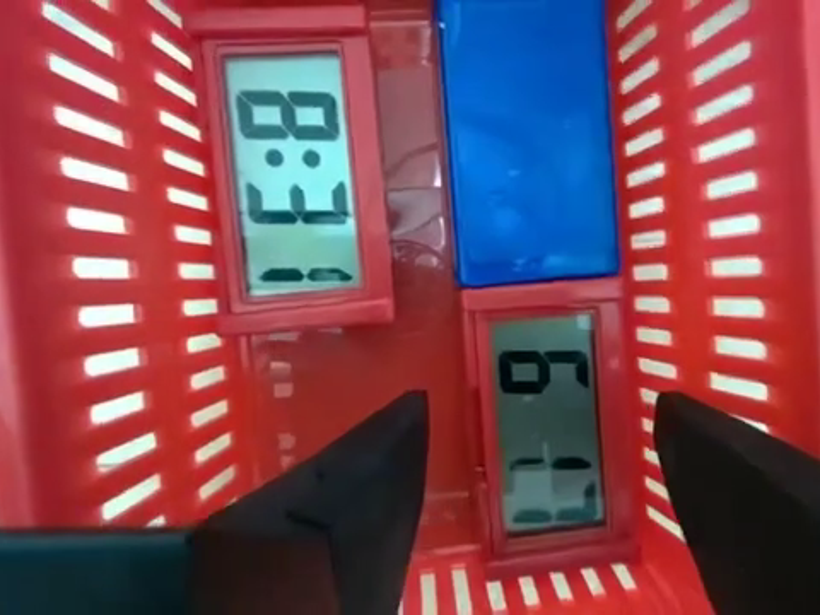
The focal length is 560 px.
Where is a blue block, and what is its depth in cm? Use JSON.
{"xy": [521, 45], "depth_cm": 11.1}
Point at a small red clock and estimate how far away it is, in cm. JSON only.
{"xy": [286, 57], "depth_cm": 11.4}
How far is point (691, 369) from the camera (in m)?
0.106
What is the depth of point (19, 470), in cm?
6.7
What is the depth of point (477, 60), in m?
0.110
